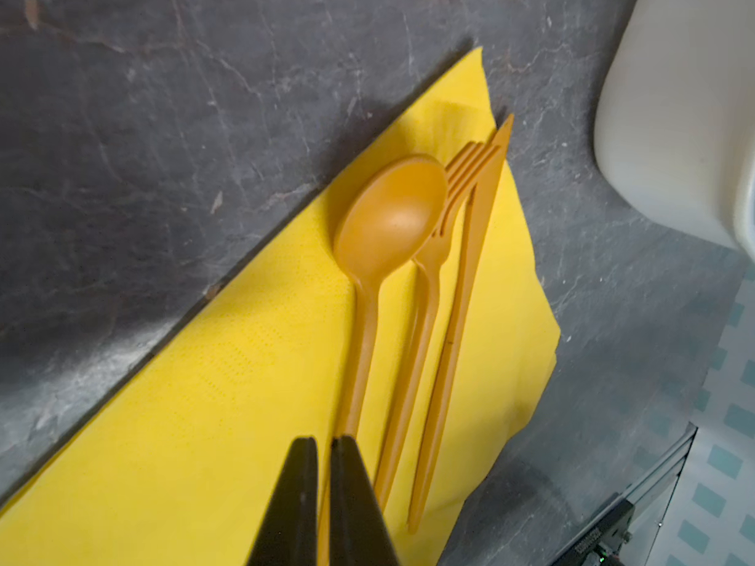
How far left or right of the fingertips is the yellow paper napkin seen at <127, 527>?
5.7 centimetres to the left, roughly.

Would the jaws have to travel up or down in the wrist-cam image to be aimed directly at the yellow paper napkin seen at <127, 527>?
Shift down, then it points at the yellow paper napkin seen at <127, 527>.

How far does the TCP still need to travel forward to reach the level of the yellow paper napkin seen at <127, 527>?
Estimated 1.2 centimetres.

